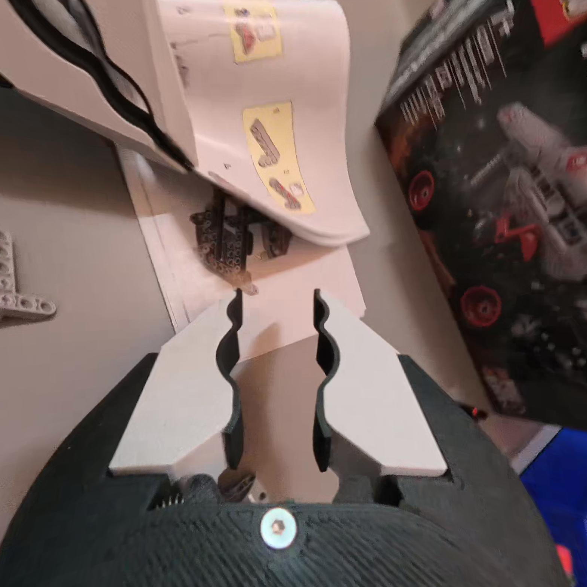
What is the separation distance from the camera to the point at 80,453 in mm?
60

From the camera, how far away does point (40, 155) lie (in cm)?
15.1

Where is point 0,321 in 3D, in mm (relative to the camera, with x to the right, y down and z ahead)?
(-136, 14, 132)

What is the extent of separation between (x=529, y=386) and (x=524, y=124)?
0.174 metres

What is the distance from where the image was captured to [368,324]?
22.0 cm

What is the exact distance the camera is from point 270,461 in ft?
0.570

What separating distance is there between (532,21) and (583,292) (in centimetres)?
13.9

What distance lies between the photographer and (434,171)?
225 mm

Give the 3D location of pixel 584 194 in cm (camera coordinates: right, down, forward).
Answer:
(14.7, -4.9, 16.5)

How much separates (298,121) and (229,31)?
56mm

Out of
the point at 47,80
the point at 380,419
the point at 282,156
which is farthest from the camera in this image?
the point at 282,156

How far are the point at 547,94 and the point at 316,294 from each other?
6.13 inches

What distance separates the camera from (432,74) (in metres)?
0.204

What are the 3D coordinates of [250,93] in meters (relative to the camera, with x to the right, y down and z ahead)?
(-0.026, -0.114, 0.184)

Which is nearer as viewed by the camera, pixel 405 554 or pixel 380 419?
pixel 405 554

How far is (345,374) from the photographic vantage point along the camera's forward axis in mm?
84

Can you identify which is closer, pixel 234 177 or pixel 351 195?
pixel 234 177

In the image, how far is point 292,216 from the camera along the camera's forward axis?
18.2 centimetres

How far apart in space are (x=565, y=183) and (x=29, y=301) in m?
0.270

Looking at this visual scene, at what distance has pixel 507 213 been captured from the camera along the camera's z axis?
0.643ft

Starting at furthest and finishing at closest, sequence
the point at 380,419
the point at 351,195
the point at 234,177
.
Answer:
the point at 351,195 → the point at 234,177 → the point at 380,419

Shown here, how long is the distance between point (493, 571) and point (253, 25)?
0.229 m
